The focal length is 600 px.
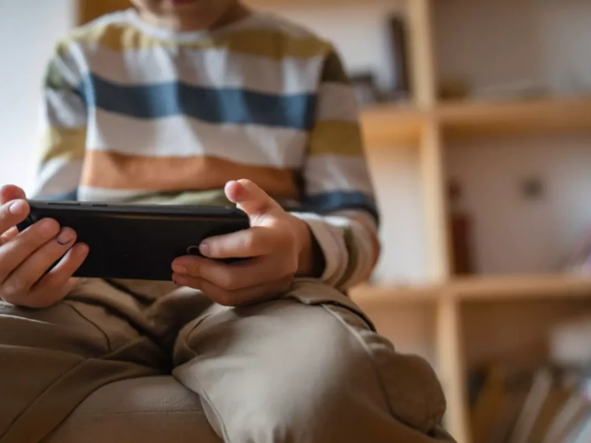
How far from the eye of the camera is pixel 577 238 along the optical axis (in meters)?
1.54

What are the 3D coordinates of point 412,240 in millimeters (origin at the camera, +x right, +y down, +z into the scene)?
(300, 48, 1555)

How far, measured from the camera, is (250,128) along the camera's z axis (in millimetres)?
756

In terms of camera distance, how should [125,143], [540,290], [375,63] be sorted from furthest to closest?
[375,63] → [540,290] → [125,143]

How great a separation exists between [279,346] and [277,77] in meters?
0.46

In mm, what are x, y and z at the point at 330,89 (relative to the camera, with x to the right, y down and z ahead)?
(46, -175, 802)

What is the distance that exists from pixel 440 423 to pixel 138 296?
335 millimetres

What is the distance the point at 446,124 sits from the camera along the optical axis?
145 cm

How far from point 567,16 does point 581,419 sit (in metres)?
1.02

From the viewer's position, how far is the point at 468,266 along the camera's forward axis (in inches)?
59.5

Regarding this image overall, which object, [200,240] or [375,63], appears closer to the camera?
[200,240]

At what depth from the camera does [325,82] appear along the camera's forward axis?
2.64 feet

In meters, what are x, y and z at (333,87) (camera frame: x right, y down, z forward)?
(0.05, -0.18, 0.80)

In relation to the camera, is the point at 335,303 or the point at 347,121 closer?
the point at 335,303

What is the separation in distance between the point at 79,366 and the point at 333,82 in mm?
493

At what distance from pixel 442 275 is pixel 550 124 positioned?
0.49m

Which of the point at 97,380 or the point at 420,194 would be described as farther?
the point at 420,194

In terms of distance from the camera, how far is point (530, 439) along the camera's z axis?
1.36 m

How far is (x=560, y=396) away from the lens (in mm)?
1362

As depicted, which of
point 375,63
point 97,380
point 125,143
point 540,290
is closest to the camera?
point 97,380

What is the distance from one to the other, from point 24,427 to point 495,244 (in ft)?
4.36

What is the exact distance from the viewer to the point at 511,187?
61.8 inches

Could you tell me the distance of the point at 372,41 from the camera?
1.61m
